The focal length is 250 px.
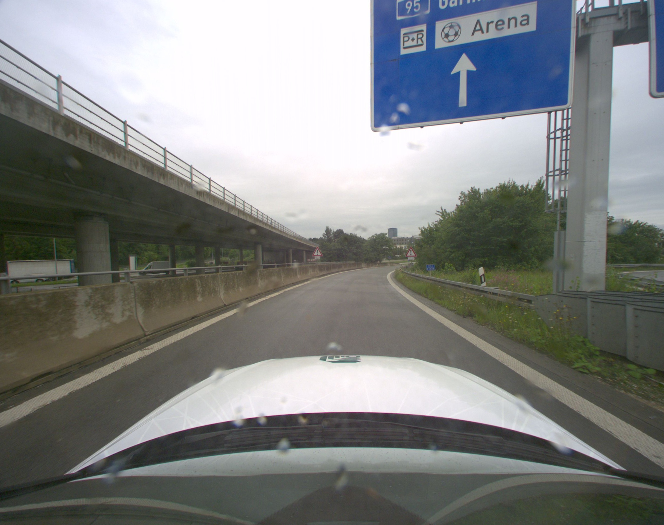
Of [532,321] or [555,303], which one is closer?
[555,303]

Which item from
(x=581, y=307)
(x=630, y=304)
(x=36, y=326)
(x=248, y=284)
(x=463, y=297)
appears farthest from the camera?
(x=248, y=284)

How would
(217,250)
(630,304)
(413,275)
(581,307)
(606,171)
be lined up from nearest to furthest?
(630,304)
(581,307)
(606,171)
(413,275)
(217,250)

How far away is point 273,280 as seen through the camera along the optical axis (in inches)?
484

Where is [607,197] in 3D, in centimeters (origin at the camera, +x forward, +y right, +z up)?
(618, 673, 157)

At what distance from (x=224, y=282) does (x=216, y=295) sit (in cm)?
60

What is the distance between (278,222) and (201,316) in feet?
112

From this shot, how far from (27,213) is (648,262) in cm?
6699

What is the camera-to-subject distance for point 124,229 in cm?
2308

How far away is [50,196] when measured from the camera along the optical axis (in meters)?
9.83

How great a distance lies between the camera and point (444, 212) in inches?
1061

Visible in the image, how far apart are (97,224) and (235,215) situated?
30.3ft

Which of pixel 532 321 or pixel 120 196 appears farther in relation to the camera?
pixel 120 196

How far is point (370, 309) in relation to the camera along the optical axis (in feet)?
25.2

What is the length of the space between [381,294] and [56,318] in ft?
31.3

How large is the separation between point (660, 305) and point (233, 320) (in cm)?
744

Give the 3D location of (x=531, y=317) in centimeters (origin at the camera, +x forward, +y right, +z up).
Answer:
(536, 421, -120)

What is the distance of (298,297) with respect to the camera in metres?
9.74

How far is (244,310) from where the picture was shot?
7.17 metres

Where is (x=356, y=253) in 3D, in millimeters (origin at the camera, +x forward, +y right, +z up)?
(51295, 4122, 1529)

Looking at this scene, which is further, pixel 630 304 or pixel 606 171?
pixel 606 171

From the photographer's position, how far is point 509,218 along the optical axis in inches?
754

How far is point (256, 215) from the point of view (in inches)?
1072
